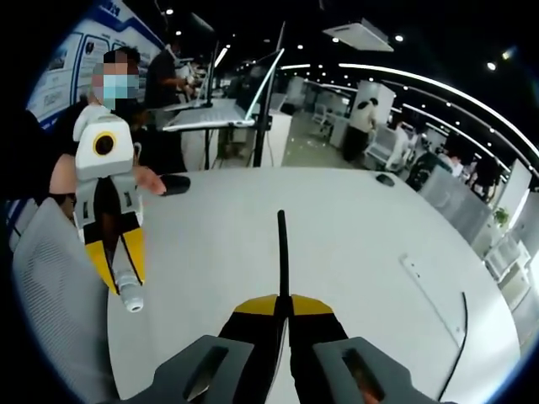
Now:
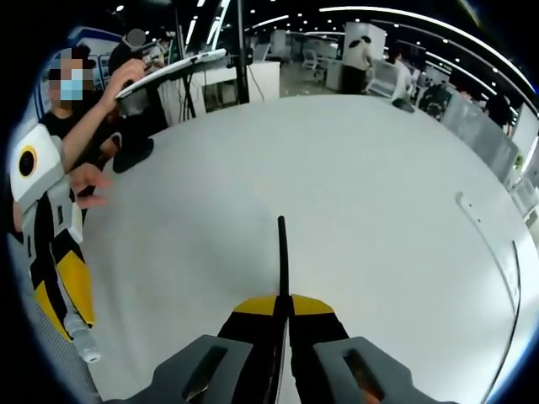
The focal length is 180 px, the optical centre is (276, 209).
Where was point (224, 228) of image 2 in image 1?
[244, 256]
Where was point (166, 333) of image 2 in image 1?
[202, 307]
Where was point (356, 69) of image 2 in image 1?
[360, 131]
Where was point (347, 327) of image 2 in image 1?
hidden
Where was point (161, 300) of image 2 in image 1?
[201, 288]
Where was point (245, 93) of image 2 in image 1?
[259, 153]
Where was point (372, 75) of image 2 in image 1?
[373, 138]
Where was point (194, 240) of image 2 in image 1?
[225, 259]
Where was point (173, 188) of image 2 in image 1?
[209, 224]
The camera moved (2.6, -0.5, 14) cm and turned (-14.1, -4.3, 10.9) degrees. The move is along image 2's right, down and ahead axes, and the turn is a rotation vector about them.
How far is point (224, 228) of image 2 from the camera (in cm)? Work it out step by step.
Same point in image 1: (244, 256)
Lens distortion: small
Without the rotation = (244, 256) rotated by (14.1, 4.3, -10.9) degrees = (264, 214)
Disparity in x = 264 - 224 = 40 px
Pixels from centre = 264 - 276 = -12 px
Depth = (focal length * move right - pixels from centre * move ahead) / disparity = (180 * 2.6 - (-12) * 14) / 40 = (468 - (-168)) / 40 = 636 / 40 = 15.9 cm
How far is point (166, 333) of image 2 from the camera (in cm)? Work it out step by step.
Same point in image 1: (202, 307)
Lens distortion: too large to triangulate
Depth by eye ≈ 9.6 cm
